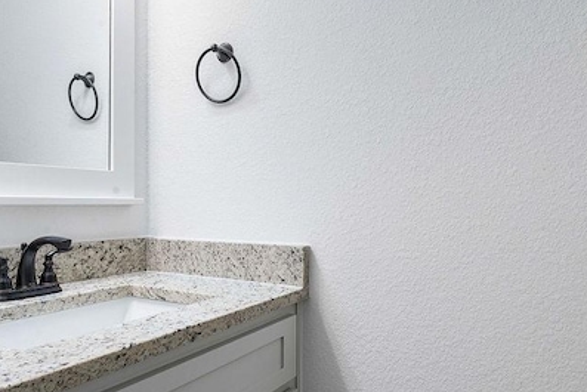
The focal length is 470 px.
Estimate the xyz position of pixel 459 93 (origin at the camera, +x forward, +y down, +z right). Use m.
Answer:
(1.04, -0.22, 0.36)

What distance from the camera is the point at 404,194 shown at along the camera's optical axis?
3.57 ft

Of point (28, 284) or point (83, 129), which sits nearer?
point (28, 284)

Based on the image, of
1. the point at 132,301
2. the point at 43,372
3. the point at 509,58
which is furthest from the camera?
the point at 132,301

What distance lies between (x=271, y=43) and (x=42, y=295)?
834 mm

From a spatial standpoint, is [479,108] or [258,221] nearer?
[479,108]

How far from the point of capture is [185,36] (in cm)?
142

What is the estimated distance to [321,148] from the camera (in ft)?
3.92

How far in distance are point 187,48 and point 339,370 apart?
1000 millimetres

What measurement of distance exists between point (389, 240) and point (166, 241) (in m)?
0.69

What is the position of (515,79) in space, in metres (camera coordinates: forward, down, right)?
(0.99, -0.24, 0.46)

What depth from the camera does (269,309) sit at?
1040 mm

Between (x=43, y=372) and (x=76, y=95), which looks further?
(x=76, y=95)

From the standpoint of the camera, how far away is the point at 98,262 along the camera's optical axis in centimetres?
133

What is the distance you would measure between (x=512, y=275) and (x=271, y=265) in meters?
0.57

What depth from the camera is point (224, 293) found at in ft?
3.68

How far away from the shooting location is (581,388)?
91cm

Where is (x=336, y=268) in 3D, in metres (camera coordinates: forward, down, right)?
(1.17, 0.18, 0.11)

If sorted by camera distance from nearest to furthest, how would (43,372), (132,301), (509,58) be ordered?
(43,372), (509,58), (132,301)

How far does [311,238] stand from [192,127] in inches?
19.6

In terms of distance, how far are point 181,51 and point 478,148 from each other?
0.90m

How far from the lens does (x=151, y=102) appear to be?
4.92ft

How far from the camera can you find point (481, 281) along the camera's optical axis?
1.00 meters
